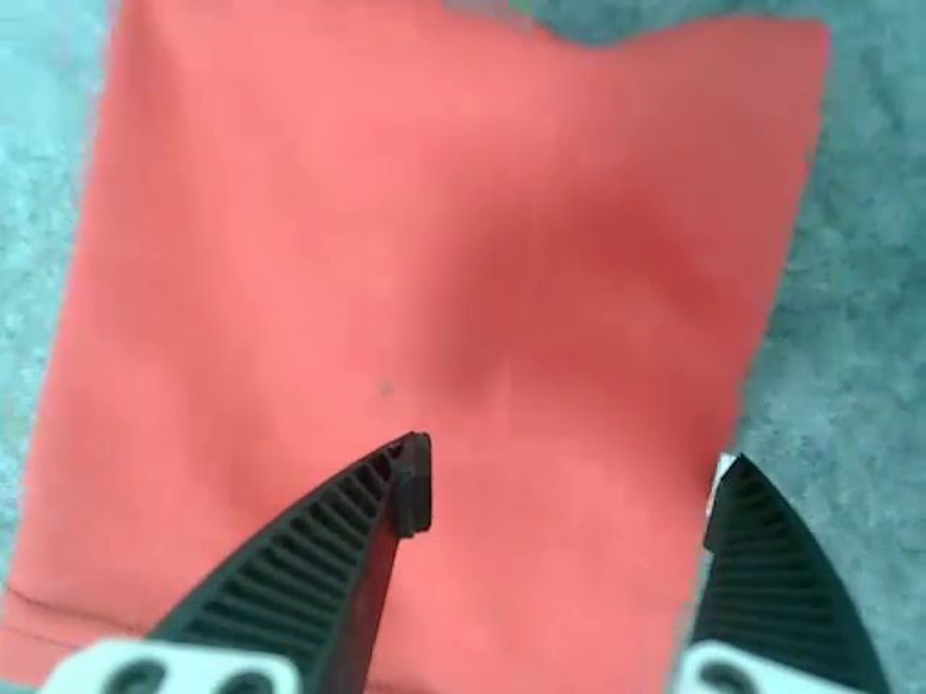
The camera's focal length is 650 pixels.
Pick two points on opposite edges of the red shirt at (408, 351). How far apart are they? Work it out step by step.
Real size ≈ 17.6 cm
Edge pixels: (60, 332), (746, 370)
Apparent size = √((746 - 60)² + (370 - 332)²) = 687 px
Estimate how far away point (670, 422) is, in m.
0.146
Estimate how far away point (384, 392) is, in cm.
15.3
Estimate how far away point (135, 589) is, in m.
0.173
